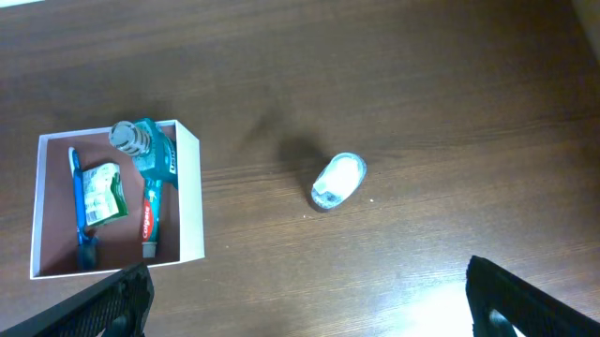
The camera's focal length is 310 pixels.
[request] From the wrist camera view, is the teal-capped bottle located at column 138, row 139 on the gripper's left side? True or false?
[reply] true
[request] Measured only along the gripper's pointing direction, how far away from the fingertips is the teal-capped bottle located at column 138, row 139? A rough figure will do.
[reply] 235 mm
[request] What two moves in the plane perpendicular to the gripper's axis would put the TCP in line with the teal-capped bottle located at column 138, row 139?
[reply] left by 172 mm; down by 36 mm
